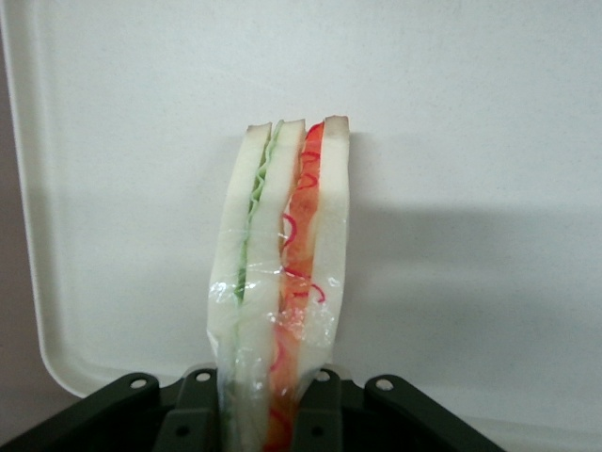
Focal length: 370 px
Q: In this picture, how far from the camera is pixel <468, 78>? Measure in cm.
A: It's 17.9 cm away.
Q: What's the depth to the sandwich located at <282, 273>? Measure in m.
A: Its depth is about 0.115 m.
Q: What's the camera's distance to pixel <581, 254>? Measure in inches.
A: Around 7.6 in.
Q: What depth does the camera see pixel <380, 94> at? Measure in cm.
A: It's about 18.5 cm away.
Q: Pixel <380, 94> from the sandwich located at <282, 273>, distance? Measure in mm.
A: About 117 mm, straight-line.
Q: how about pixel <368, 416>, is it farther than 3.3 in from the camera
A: Yes.
